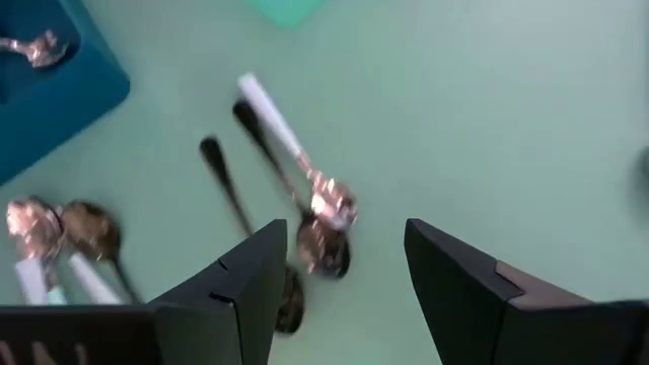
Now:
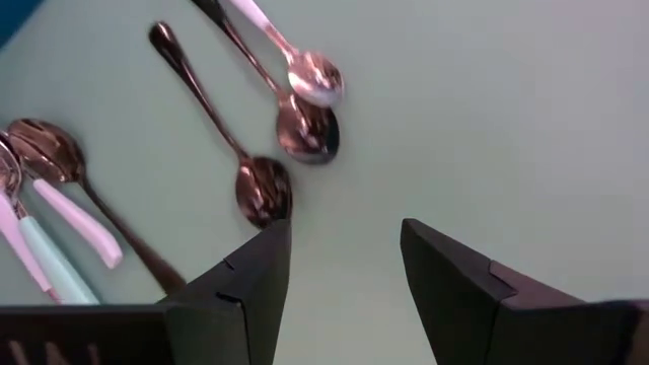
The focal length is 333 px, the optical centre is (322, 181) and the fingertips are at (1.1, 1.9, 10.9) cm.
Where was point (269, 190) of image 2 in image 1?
[286, 299]
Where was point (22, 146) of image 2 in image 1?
[72, 225]
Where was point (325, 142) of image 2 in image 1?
[338, 265]
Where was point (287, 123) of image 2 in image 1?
[308, 240]
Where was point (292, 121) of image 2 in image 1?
[312, 238]
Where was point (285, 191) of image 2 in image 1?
[299, 304]
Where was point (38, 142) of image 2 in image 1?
[86, 224]
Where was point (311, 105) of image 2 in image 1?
[329, 228]
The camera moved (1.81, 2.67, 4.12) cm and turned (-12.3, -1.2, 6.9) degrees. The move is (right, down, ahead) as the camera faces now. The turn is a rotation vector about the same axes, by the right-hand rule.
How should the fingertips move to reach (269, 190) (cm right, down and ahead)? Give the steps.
Match in image 1: (286, 299)
Lens distortion: small
Corrected for the turn = (286, 299) rotated by (12.3, 1.2, -6.9) degrees = (304, 226)
Parallax in y = 226 − 190 = 36 px
Pixels from centre = 226 − 181 = 45 px
Depth = (focal length × move down − pixels from centre × move ahead) / parallax = (333 × 2.67 − 45 × 4.12) / 36 = (889.11 − 185.4) / 36 = 703.71 / 36 = 19.5 cm
Right of the camera = (x − centre x) × depth / focal length = (269 − 322) × 19.5 / 333 = -3.1 cm
Down from the camera = (y − centre y) × depth / focal length = (190 − 181) × 19.5 / 333 = 0.5 cm
Offset = (right, down, depth) − fingertips = (-3.1, 0.5, 19.5) − (1.1, 1.9, 10.9) = (-4.2, -1.4, 8.6) cm
Would the fingertips close on that exact spot? no
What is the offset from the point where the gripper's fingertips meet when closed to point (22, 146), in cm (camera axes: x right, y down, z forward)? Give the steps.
Match in image 1: (72, 225)
Lens distortion: small
Corrected for the turn = (72, 225) rotated by (12.3, 1.2, -6.9) degrees = (89, 182)
Parallax in x = 89 − 22 = 67 px
Pixels from centre = 89 − 322 = -233 px
Depth = (focal length × move right − pixels from centre × move ahead) / parallax = (333 × 1.81 − (-233) × 4.12) / 67 = (602.73 − (-959.96)) / 67 = 1562.69 / 67 = 23.3 cm
Right of the camera ≈ -21.3 cm
Down from the camera ≈ -2.5 cm
Offset = (right, down, depth) − fingertips = (-21.3, -2.5, 23.3) − (1.1, 1.9, 10.9) = (-22.4, -4.4, 12.4) cm
Would the fingertips close on that exact spot? no
